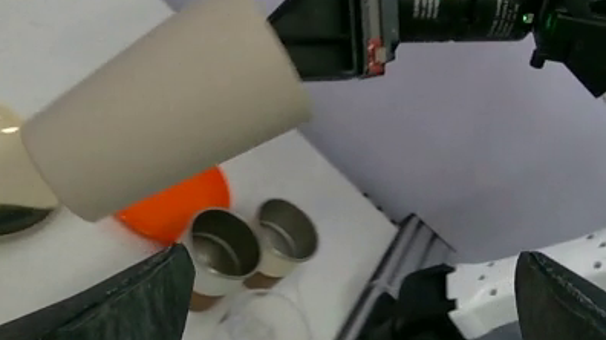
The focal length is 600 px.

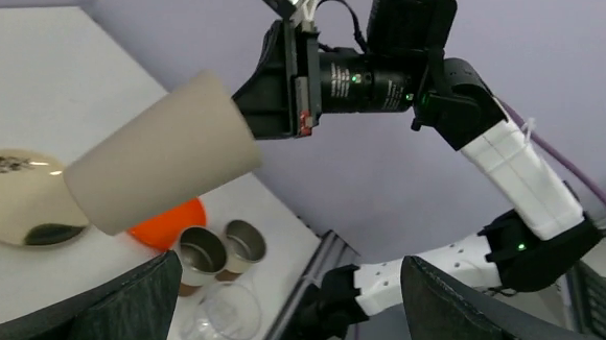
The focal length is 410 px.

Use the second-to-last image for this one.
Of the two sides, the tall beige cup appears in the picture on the left.
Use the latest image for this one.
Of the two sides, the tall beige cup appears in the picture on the left.
